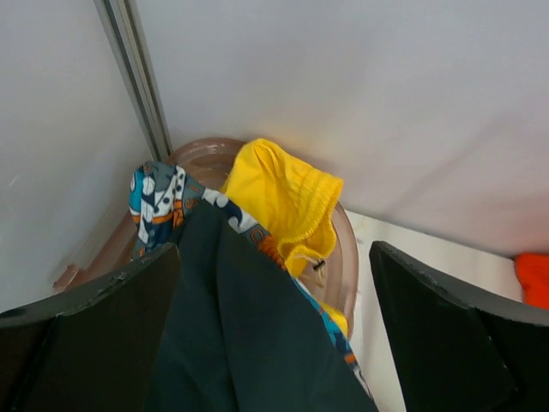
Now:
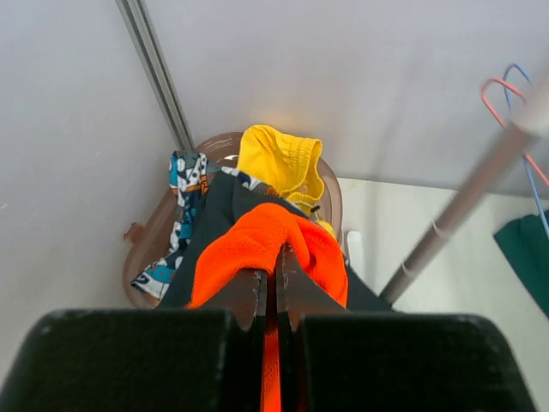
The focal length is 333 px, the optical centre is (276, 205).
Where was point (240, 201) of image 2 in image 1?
[229, 264]
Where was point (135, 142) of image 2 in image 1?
[82, 147]
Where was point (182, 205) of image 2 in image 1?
[144, 240]
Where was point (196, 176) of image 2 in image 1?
[169, 202]
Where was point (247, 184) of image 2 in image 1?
[236, 221]
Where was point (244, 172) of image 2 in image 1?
[235, 203]
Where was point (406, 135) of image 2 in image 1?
[447, 189]
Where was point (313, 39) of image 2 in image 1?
[376, 54]
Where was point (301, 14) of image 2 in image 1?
[371, 15]
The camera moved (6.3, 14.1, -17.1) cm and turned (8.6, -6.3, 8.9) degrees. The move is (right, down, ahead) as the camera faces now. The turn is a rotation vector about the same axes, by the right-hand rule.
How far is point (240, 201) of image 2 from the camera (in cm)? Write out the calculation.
In image 1: (229, 264)
Lens distortion: small
With the camera's turn undone = (229, 264) rotated by (-8.6, 6.3, -8.9) degrees = (279, 321)
Disparity in y = 321 − 201 = 120 px
Pixels from centre = 321 − 205 = 116 px
Depth = (focal length × move down − pixels from centre × move ahead) / disparity = (333 × 14.1 − 116 × (-17.1)) / 120 = (4695.3 − (-1983.6)) / 120 = 6678.9 / 120 = 55.7 cm
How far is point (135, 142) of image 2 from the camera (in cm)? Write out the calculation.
In image 1: (82, 147)
Lens distortion: small
With the camera's turn undone = (82, 147) rotated by (-8.6, 6.3, -8.9) degrees = (127, 225)
Disparity in y = 225 − 142 = 83 px
Pixels from centre = 225 − 205 = 20 px
Depth = (focal length × move down − pixels from centre × move ahead) / disparity = (333 × 14.1 − 20 × (-17.1)) / 83 = (4695.3 − (-342)) / 83 = 5037.3 / 83 = 60.7 cm
